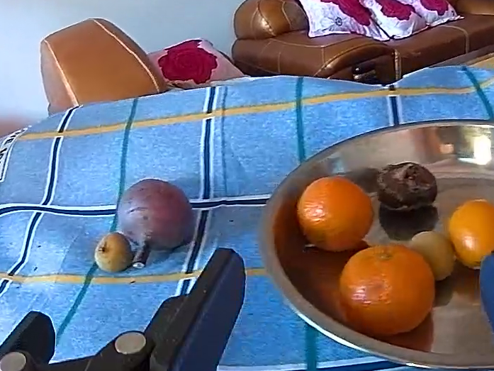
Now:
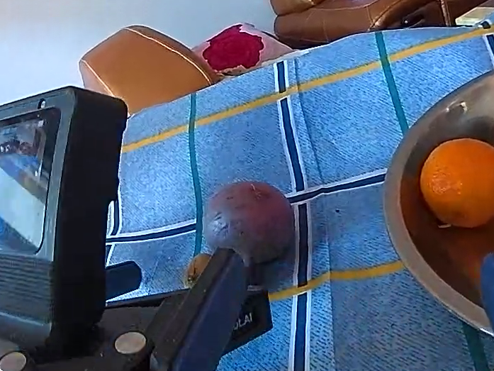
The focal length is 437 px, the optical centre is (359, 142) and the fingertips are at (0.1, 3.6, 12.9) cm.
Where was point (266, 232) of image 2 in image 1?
[165, 224]
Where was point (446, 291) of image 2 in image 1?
[295, 296]
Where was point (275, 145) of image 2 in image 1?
[193, 156]
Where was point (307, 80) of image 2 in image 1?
[231, 107]
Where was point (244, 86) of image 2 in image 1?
[180, 101]
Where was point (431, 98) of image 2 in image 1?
[329, 141]
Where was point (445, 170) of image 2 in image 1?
[318, 202]
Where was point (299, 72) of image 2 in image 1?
[226, 98]
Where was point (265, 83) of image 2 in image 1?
[197, 102]
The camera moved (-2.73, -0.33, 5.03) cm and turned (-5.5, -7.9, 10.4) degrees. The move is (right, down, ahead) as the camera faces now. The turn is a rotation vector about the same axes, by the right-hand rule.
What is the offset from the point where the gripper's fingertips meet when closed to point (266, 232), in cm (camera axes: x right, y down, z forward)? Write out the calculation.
Same point in image 1: (165, 224)
Lens distortion: too large to triangulate
Depth by eye: about 22.7 cm
Right of the camera: about -5.0 cm
Down from the camera: about 4.8 cm
From the fingertips = (right, down, depth) - fingertips = (-5.0, 4.8, 22.7) - (0.1, 3.6, 12.9) = (-5.1, 1.2, 9.8) cm
Between the fingers? no
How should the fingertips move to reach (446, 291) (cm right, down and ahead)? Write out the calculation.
Same point in image 1: (295, 296)
Lens distortion: too large to triangulate
Depth by eye: about 14.9 cm
Right of the camera: about 3.1 cm
Down from the camera: about 5.4 cm
From the fingertips = (right, down, depth) - fingertips = (3.1, 5.4, 14.9) - (0.1, 3.6, 12.9) = (3.0, 1.8, 2.0) cm
Between the fingers? no
